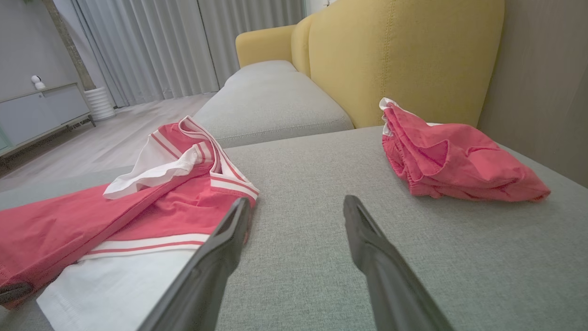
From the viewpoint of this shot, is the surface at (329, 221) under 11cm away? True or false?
false

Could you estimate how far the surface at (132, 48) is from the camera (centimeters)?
334.4cm

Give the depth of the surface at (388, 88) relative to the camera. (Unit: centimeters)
57.6cm

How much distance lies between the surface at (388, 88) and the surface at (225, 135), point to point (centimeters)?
43.8cm

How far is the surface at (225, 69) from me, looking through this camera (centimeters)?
361.2cm

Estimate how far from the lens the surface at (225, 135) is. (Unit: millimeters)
652mm

